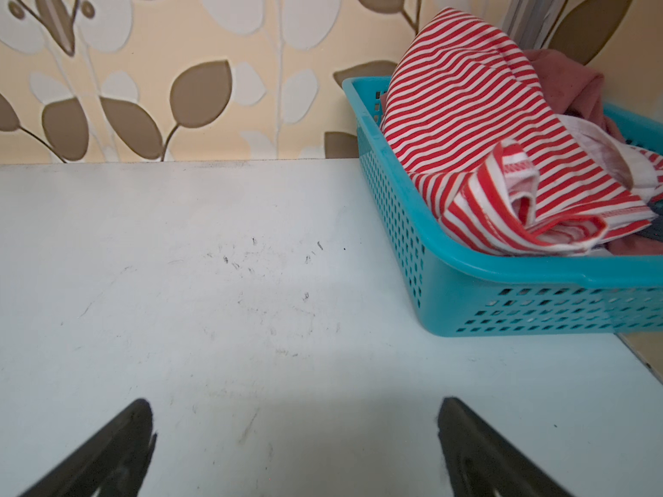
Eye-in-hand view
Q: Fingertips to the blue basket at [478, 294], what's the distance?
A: approx. 13.6 centimeters
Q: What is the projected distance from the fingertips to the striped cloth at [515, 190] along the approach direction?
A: approx. 7.7 centimeters
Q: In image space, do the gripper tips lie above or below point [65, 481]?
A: above
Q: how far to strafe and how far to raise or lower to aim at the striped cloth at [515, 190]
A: right 11.1 centimeters; up 4.9 centimeters
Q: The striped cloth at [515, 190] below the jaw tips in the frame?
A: no
